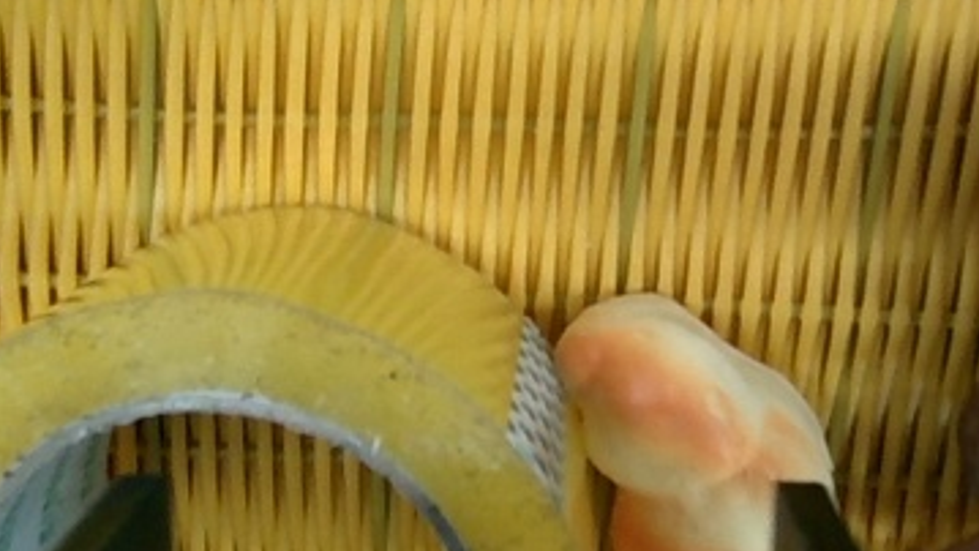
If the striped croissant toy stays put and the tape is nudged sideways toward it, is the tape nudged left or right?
Right
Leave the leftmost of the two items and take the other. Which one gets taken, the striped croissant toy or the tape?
The striped croissant toy
